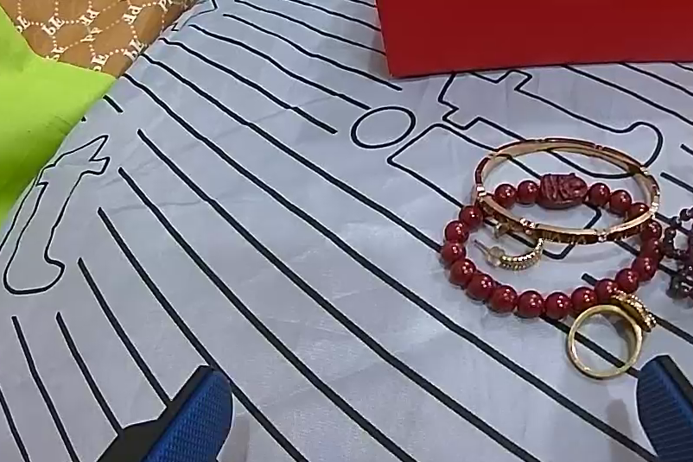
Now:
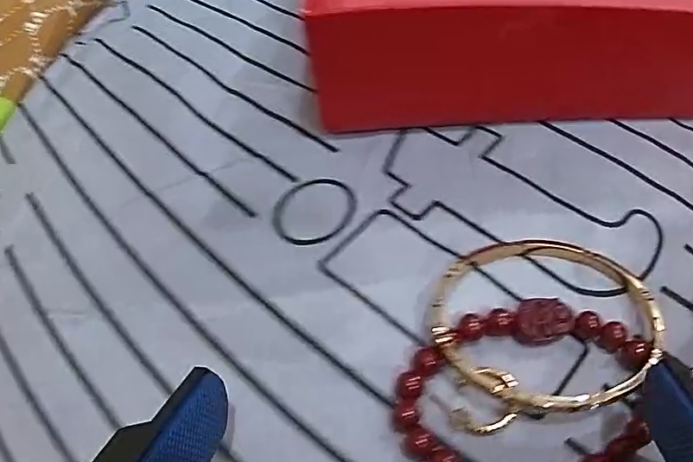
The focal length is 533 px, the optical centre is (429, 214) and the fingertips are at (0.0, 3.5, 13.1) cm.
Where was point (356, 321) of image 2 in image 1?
[415, 195]
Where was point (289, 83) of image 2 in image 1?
[361, 48]
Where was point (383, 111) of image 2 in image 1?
[437, 58]
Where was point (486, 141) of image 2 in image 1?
[519, 79]
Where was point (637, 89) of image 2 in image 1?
[643, 37]
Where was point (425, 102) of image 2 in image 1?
[471, 50]
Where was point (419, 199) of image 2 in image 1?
[466, 117]
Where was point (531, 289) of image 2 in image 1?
[554, 171]
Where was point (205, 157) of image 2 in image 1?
[293, 98]
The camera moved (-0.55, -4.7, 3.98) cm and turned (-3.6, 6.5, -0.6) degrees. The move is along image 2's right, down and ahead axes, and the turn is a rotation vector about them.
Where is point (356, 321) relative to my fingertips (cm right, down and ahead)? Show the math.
In image 1: (415, 195)
Lens distortion: small
Corrected for the turn = (415, 195) rotated by (3.6, -6.5, 0.6) degrees = (354, 161)
Parallax in y = 161 - 321 = -160 px
Pixels from centre = 161 - 214 = -53 px
Depth = (focal length × move down - pixels from centre × move ahead) / parallax = (533 × (-4.7) - (-53) × 3.98) / (-160) = (-2505.1 - (-210.94)) / (-160) = -2294.16 / (-160) = 14.3 cm
Right of the camera = (x - centre x) × depth / focal length = (356 - 429) × 14.3 / 533 = -2.0 cm
Down from the camera = (y - centre y) × depth / focal length = (321 - 214) × 14.3 / 533 = 2.9 cm
Offset = (right, down, depth) - fingertips = (-2.0, 2.9, 14.3) - (0.0, 3.5, 13.1) = (-2.0, -0.6, 1.2) cm
Between the fingers? maybe
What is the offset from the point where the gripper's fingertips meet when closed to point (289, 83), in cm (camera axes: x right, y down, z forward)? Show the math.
In image 1: (361, 48)
Lens distortion: small
Corrected for the turn = (361, 48) rotated by (3.6, -6.5, 0.6) degrees = (298, 5)
Parallax in y = 5 - 83 = -78 px
Pixels from centre = 5 - 214 = -209 px
Depth = (focal length × move down - pixels from centre × move ahead) / parallax = (533 × (-4.7) - (-209) × 3.98) / (-78) = (-2505.1 - (-831.82)) / (-78) = -1673.28 / (-78) = 21.5 cm
Right of the camera ≈ -5.9 cm
Down from the camera ≈ -5.5 cm
Offset = (right, down, depth) - fingertips = (-5.9, -5.5, 21.5) - (0.0, 3.5, 13.1) = (-5.9, -9.0, 8.4) cm
Between the fingers? no
